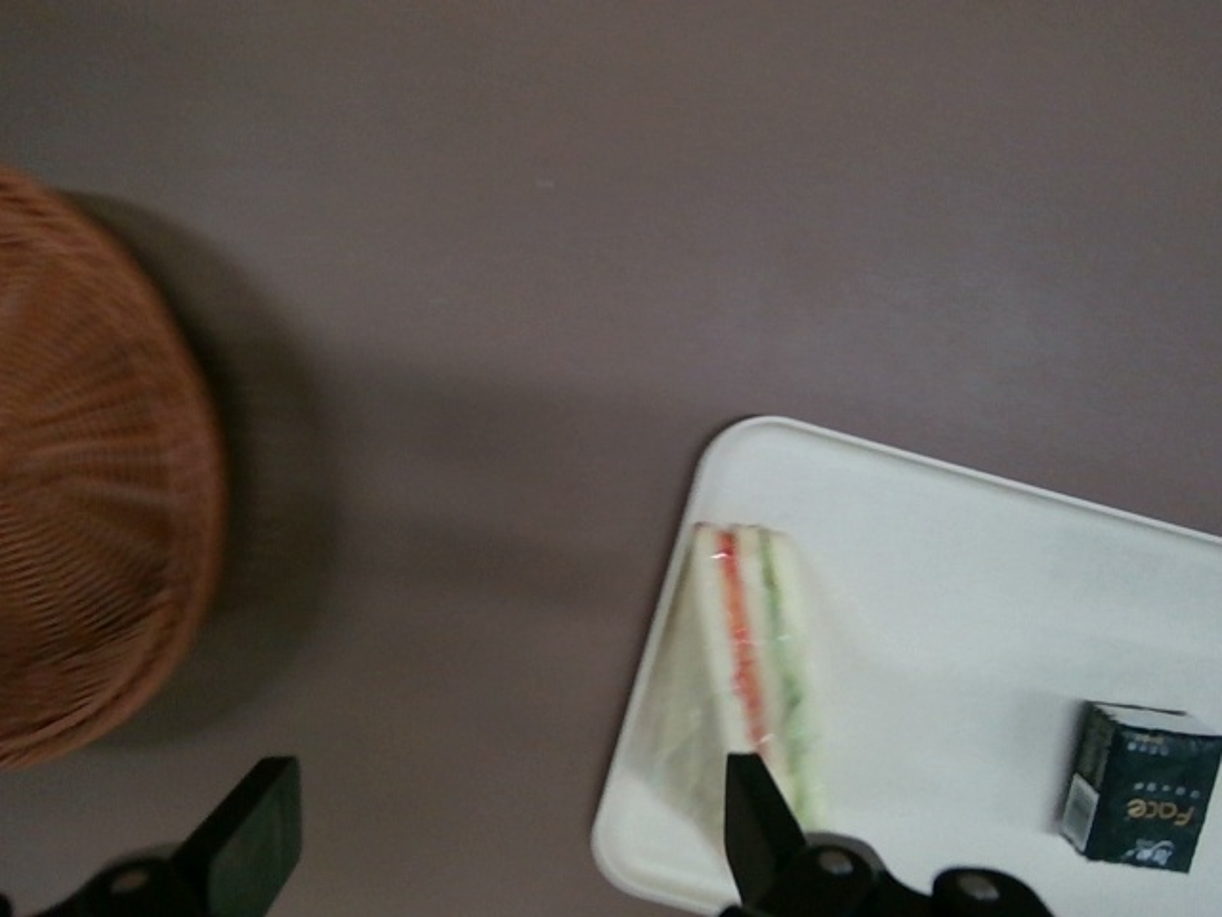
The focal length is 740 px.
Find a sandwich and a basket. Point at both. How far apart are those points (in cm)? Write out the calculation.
Sandwich: pixel (755, 660), depth ≈ 34.2 cm
Basket: pixel (96, 480), depth ≈ 37.0 cm
Difference across the image ≈ 33.6 cm
Depth difference = 37.0 − 34.2 = 2.8 cm
Distance = √(difference across the image² + depth difference²) = √(33.6² + 2.8²) = 33.7 cm
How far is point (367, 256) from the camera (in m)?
0.361
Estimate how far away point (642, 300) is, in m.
0.356
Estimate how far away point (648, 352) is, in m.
0.359
